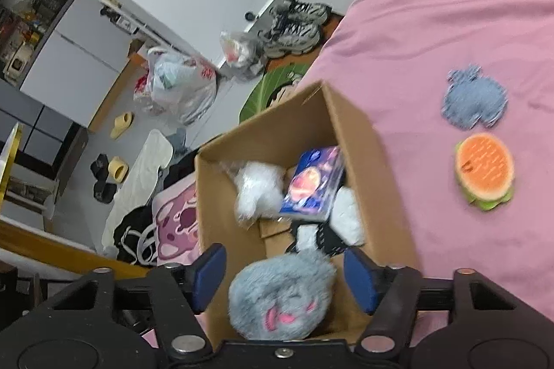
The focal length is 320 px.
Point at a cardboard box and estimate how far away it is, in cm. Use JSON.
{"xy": [316, 117], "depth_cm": 29.0}
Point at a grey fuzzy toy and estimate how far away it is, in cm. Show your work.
Position in the image: (280, 297)
Endpoints: (228, 295), (331, 295)
Apparent size = 331 − 228 = 103 px
Actual size ≈ 8.0 cm
Distance = focal length × actual size ÷ apparent size = 320 × 8.0 ÷ 103 = 24.9 cm
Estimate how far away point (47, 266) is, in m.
1.058
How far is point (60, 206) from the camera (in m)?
2.093
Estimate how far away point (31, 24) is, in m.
1.619
